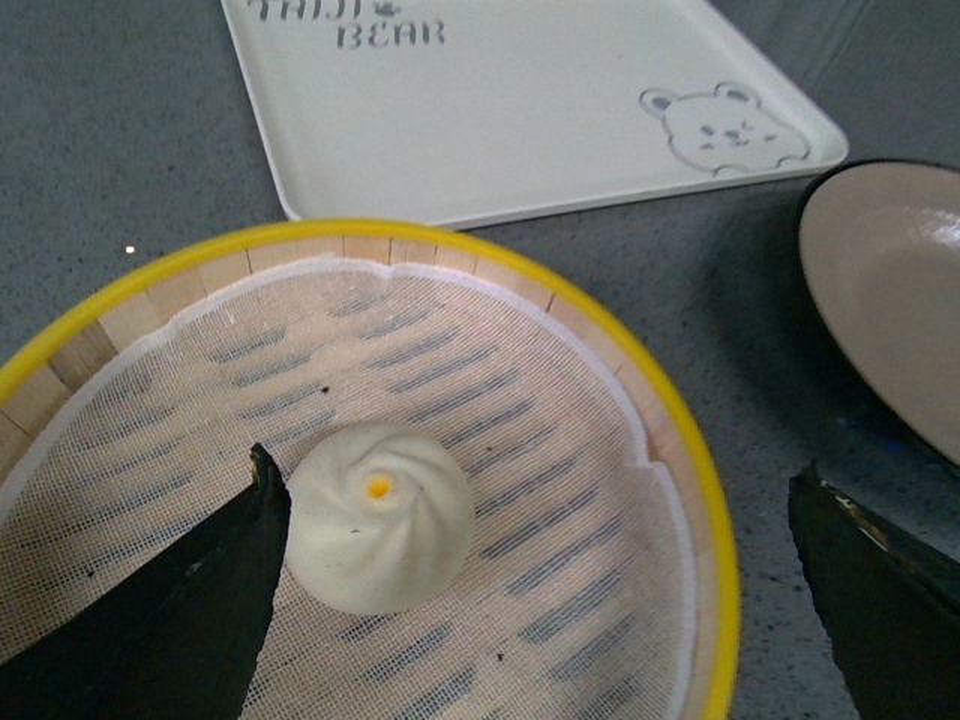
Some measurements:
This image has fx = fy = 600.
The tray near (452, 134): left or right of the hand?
left
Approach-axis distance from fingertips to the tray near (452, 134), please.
about 30.9 cm
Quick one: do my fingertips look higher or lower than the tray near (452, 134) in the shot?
lower
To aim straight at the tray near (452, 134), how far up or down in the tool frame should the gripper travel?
up: 1.1 cm
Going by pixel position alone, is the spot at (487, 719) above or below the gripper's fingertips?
below
